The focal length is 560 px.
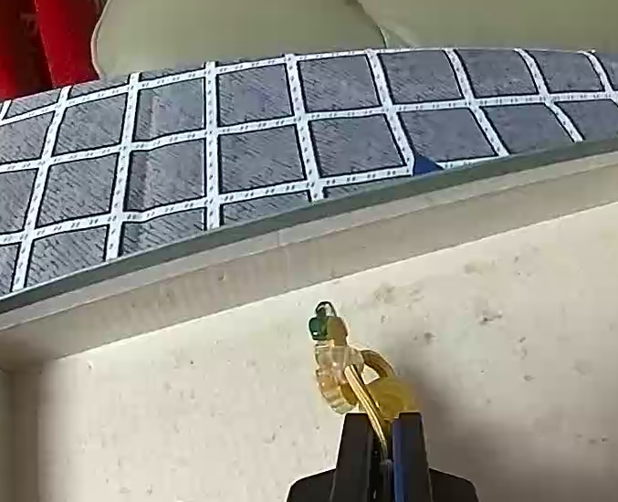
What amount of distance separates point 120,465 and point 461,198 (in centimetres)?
13.0

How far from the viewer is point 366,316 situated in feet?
0.56

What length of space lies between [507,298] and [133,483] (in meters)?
0.13

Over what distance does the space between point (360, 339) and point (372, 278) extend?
0.073ft

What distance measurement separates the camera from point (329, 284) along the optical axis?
0.18 m

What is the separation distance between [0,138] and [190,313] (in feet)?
0.53

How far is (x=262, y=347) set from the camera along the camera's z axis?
0.547 ft

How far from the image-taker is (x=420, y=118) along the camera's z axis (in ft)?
0.79

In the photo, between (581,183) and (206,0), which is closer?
(581,183)

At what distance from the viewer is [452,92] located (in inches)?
9.88

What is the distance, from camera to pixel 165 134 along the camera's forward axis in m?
0.24

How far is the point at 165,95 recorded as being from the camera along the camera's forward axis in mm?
258

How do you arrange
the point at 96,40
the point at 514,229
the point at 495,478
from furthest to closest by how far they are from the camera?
the point at 96,40, the point at 514,229, the point at 495,478

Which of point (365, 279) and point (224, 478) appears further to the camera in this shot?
point (365, 279)

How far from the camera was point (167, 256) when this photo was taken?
0.16 meters

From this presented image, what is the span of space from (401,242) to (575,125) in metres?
0.12

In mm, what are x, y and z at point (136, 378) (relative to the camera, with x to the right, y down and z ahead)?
(-53, 38, 163)

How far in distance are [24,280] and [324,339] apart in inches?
5.03

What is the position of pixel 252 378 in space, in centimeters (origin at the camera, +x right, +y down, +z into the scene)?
(-1.7, 3.7, 16.1)

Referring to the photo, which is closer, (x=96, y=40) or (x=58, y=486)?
(x=58, y=486)

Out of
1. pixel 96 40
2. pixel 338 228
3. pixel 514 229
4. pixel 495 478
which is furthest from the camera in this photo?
pixel 96 40

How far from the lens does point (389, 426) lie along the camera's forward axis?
11.1 cm

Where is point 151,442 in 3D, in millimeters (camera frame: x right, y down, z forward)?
(-46, 53, 150)
